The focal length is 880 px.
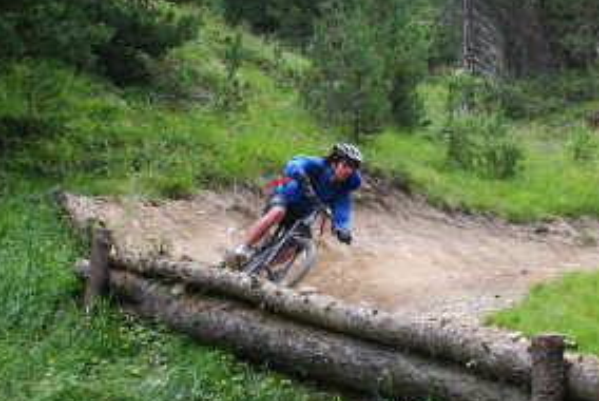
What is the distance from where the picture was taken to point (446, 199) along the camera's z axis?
16213 millimetres

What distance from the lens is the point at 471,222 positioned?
1601cm

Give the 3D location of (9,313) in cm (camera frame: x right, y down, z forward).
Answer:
(-284, 112, 884)

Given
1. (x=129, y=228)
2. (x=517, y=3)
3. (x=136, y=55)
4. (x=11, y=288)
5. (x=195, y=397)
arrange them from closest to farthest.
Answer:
(x=195, y=397), (x=11, y=288), (x=129, y=228), (x=136, y=55), (x=517, y=3)

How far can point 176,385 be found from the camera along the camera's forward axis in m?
6.99

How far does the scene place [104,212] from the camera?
11.8m

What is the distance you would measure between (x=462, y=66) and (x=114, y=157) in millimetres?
16860

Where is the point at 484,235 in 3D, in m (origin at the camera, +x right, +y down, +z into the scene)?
(3.32, 0.63, 15.63)

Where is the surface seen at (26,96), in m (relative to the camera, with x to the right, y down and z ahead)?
(-4.19, -1.60, 14.00)

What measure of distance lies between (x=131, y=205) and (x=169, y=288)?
434 cm

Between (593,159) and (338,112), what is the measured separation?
31.4 feet

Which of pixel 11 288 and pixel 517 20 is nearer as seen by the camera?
pixel 11 288

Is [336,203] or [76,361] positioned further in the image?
[336,203]

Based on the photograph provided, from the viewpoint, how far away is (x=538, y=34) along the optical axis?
36.7 meters

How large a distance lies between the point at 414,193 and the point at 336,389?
9.83 metres

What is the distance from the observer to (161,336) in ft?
25.8

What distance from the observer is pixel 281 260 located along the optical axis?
31.4 feet

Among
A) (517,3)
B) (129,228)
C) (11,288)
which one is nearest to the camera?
(11,288)

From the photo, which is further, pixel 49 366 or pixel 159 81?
pixel 159 81

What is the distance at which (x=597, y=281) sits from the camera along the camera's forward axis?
1053cm

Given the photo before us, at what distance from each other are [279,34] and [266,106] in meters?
10.9

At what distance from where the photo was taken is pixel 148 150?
14153 millimetres

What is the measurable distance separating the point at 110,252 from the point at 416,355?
3.91m
